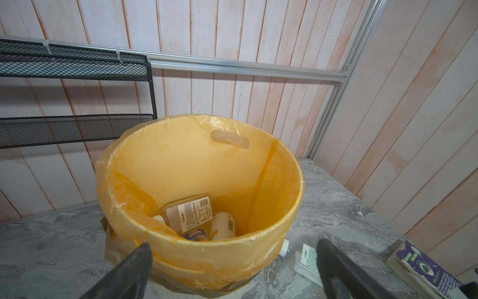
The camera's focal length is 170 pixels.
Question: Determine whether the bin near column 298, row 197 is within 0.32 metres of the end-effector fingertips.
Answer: yes

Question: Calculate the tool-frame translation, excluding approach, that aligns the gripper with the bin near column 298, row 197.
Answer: right: 0.078 metres, down: 0.044 metres

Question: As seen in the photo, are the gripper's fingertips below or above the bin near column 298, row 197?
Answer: below

